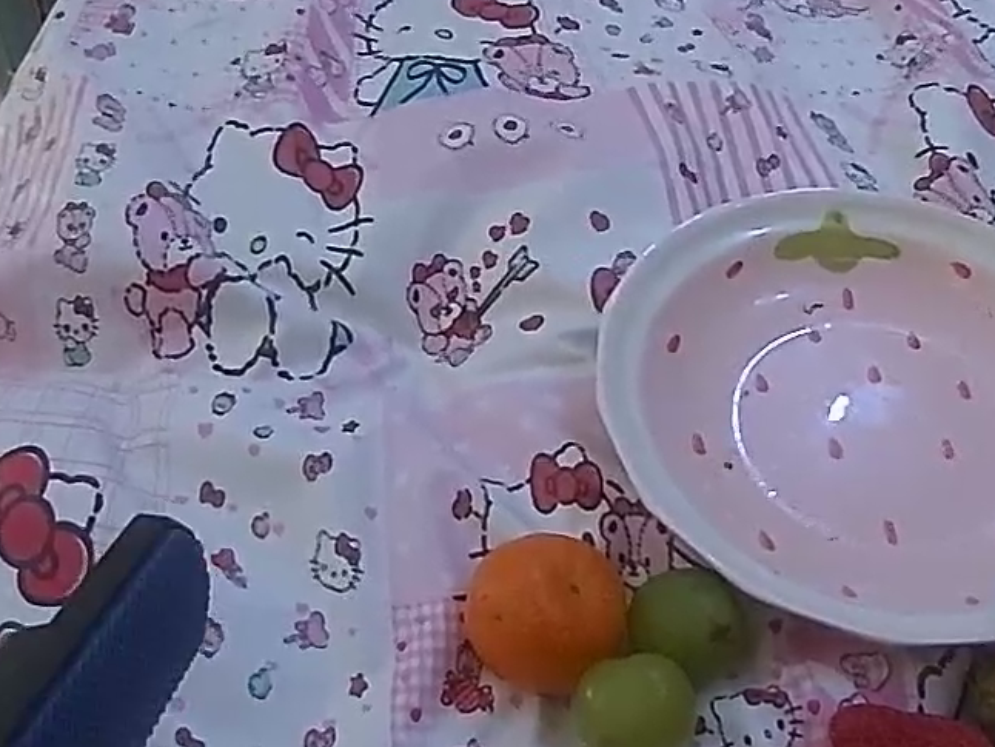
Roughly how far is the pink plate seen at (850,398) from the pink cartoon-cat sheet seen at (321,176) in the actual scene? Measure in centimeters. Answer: roughly 22.5 centimeters
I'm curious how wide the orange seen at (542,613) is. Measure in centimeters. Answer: About 4.2 centimeters.
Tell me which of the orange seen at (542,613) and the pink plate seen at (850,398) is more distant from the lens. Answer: The pink plate lies farther out.
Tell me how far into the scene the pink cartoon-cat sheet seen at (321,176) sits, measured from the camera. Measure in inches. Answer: Looks like 14.7 inches.
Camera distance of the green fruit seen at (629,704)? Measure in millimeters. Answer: Somewhere near 211 millimeters.
